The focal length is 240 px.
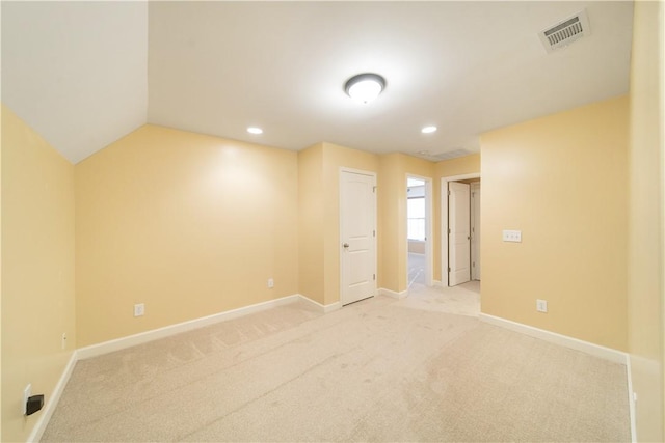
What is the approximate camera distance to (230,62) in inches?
65.4

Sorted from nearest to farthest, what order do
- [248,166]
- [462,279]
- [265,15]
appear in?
1. [265,15]
2. [248,166]
3. [462,279]

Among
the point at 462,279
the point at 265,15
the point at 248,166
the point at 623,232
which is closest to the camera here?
the point at 265,15

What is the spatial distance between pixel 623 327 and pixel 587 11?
2564 mm

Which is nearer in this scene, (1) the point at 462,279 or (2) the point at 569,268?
(2) the point at 569,268

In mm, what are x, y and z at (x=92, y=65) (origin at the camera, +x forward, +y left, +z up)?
(1371, 1358, 884)

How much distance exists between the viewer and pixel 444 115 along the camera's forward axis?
2551mm

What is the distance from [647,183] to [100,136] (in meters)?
3.63

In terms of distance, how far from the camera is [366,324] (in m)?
3.00

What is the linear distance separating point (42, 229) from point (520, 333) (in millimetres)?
4373

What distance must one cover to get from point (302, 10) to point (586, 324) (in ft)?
11.6

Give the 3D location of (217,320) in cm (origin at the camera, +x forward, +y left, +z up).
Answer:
(311, 147, -127)

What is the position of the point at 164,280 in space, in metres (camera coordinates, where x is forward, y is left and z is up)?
(2.75, 1.91, -0.67)

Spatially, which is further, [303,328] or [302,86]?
[303,328]

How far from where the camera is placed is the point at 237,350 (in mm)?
2439

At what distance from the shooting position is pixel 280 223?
12.3 ft

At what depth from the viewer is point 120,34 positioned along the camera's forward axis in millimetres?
1291

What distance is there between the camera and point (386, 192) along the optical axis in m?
4.18

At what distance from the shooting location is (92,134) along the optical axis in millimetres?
2035

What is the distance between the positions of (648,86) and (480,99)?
140 centimetres

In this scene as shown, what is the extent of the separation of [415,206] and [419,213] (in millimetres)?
289

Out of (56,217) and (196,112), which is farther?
(196,112)

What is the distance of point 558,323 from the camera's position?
250 cm
